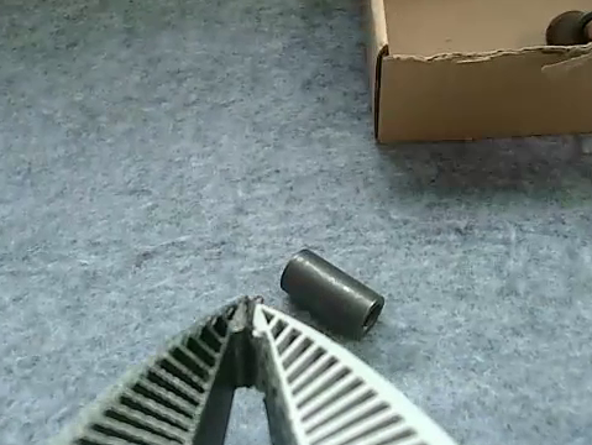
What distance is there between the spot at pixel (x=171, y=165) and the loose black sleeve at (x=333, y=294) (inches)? about 4.2 in
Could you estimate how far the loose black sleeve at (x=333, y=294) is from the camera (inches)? about 7.6 in
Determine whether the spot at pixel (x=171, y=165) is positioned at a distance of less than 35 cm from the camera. yep
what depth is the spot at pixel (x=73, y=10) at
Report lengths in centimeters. about 32.9 cm
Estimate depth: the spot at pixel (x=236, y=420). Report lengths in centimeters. about 18.7 cm
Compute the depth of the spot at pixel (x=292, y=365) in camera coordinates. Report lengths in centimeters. about 10.8 cm
